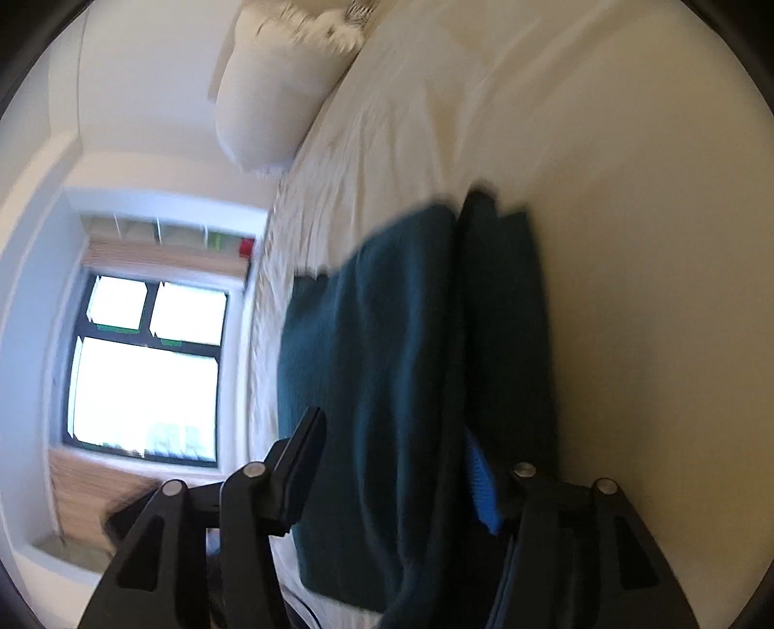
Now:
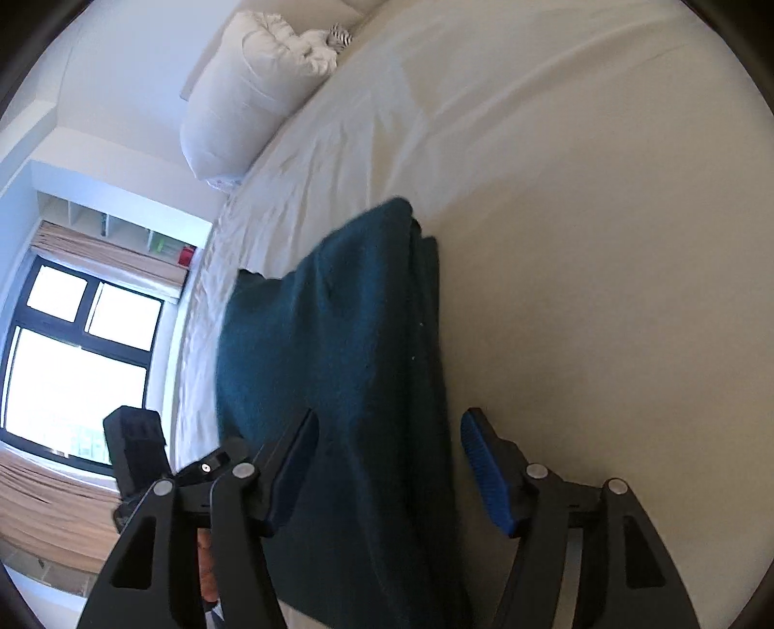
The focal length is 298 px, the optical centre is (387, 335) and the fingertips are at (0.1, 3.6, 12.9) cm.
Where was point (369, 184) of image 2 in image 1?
[435, 150]
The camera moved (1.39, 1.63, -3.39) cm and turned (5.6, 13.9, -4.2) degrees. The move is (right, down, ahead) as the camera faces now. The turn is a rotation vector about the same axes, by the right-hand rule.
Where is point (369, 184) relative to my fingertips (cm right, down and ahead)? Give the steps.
In image 1: (435, 150)
Lens distortion: too large to triangulate
Depth ≈ 25.8 cm
Right of the camera ≈ -1.7 cm
Down from the camera ≈ -14.5 cm
Offset = (right, down, depth) − fingertips = (-1.7, -14.5, 25.8) − (0.1, 3.6, 12.9) = (-1.8, -18.1, 12.9) cm
Between the fingers? no
